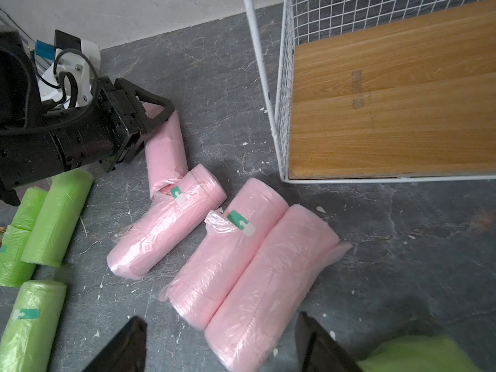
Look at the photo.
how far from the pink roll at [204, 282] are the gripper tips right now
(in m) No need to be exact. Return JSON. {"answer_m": 0.10}
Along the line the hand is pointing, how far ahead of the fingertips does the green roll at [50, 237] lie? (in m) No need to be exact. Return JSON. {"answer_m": 0.18}
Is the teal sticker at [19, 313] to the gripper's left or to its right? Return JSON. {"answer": "left"}
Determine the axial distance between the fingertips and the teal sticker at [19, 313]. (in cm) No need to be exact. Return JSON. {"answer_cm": 11}
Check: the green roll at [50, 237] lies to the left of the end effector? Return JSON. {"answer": true}
